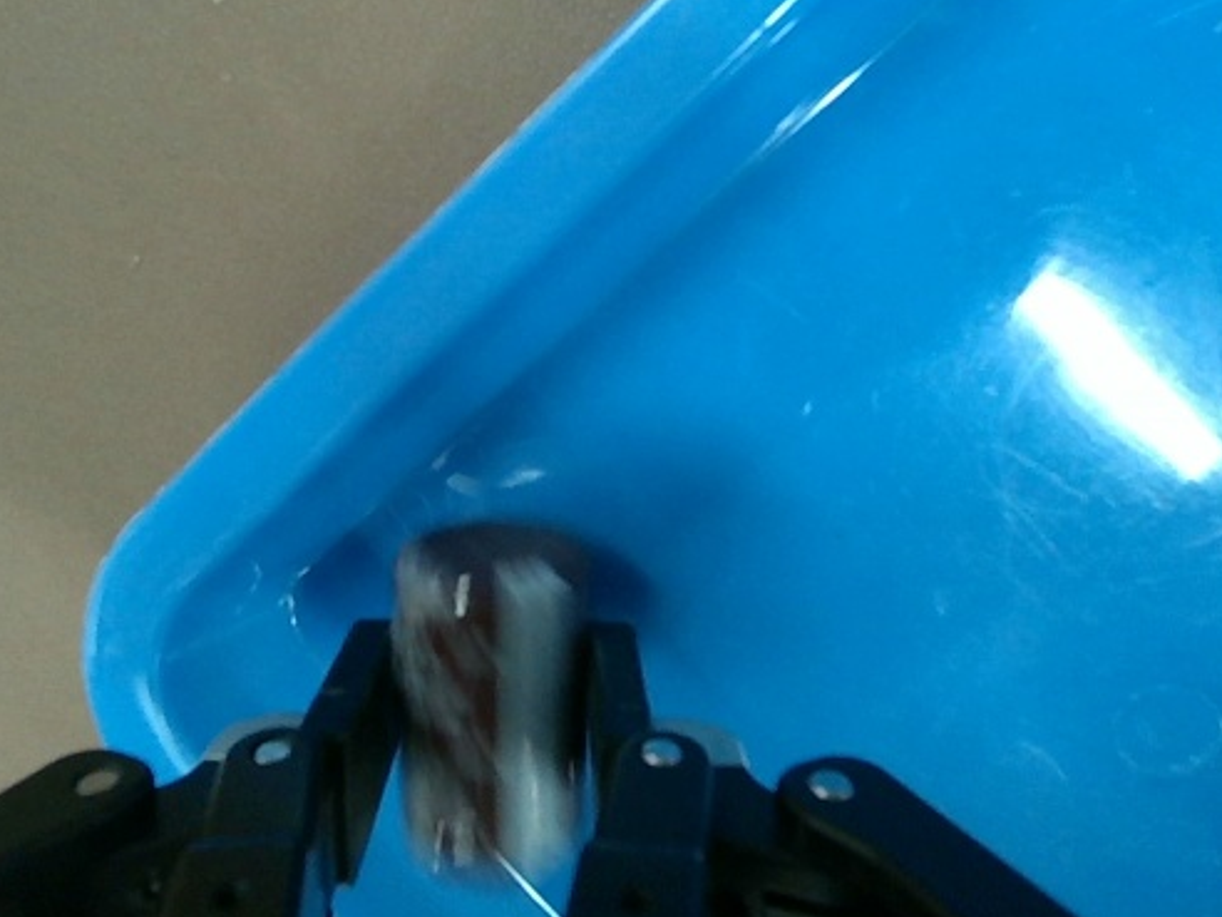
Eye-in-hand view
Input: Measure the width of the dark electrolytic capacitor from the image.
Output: Approx. 2.3 centimeters.
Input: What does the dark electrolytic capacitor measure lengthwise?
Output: Approx. 4.9 centimeters.
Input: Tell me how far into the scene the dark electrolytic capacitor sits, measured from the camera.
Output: Approx. 13.1 centimeters.
